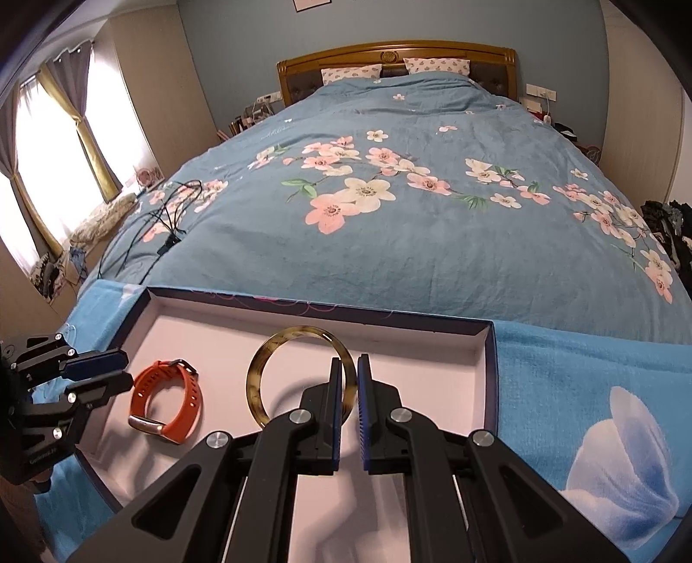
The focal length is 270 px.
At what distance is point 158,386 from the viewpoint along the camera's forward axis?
6.72 inches

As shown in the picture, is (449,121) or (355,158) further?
(449,121)

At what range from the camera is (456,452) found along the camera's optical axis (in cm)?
6.4

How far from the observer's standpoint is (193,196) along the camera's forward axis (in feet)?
2.355

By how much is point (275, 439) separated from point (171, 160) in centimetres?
264.4

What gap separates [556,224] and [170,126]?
2.727 m

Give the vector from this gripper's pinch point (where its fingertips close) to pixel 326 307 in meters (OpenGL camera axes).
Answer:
(-0.013, 0.032, -0.031)

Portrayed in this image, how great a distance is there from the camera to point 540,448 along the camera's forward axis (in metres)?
0.102

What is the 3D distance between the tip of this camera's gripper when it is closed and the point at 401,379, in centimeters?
3.8

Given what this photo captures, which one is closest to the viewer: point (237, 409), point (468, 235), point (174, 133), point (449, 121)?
point (237, 409)

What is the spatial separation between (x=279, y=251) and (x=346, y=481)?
30.9cm

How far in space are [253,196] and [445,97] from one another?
126.2 cm

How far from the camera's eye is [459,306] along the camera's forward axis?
28.1 centimetres

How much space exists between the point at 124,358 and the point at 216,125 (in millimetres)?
2952

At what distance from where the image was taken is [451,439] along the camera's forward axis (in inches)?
2.73

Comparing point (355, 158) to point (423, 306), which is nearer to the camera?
point (423, 306)

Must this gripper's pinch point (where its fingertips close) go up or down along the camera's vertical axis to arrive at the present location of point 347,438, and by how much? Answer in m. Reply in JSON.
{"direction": "down", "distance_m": 0.039}

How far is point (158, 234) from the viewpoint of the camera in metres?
0.586

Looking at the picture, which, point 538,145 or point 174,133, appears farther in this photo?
point 174,133

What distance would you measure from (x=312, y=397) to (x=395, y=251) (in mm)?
264

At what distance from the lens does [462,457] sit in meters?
0.062

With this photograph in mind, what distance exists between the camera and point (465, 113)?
881 mm

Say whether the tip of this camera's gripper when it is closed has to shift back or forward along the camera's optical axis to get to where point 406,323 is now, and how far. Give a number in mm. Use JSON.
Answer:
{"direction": "forward", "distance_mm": 19}

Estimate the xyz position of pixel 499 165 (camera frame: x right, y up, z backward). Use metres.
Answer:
(0.379, 0.336, -0.520)

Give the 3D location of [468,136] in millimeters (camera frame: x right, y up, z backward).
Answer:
(379, 513, -657)

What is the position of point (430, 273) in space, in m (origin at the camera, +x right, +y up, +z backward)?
(0.098, 0.031, -0.302)

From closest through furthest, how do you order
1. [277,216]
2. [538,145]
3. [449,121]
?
[277,216] → [538,145] → [449,121]
